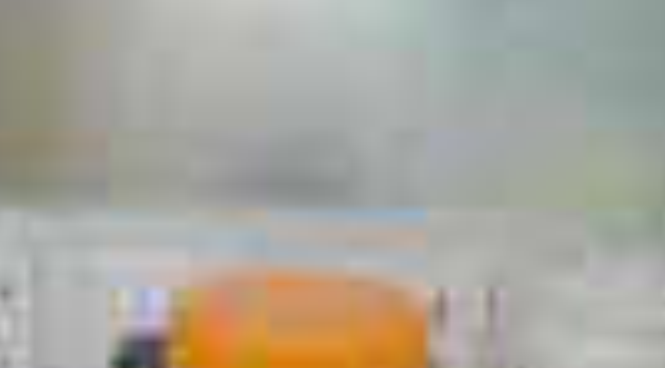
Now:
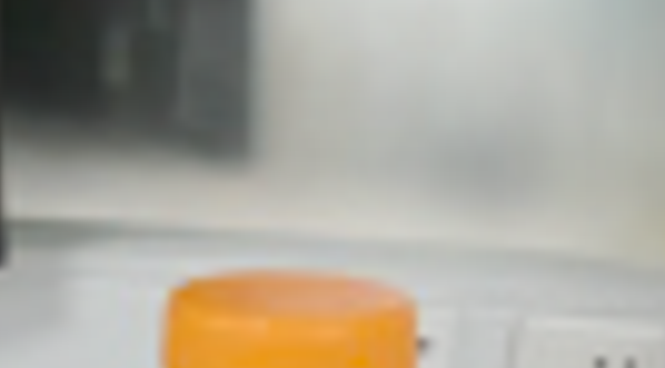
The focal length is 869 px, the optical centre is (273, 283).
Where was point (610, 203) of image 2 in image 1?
[199, 144]
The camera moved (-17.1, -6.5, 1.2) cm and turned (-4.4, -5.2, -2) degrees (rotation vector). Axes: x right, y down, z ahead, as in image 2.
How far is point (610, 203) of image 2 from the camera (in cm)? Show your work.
In image 1: (199, 144)
Lens distortion: too large to triangulate
Depth by eye ≈ 42.8 cm
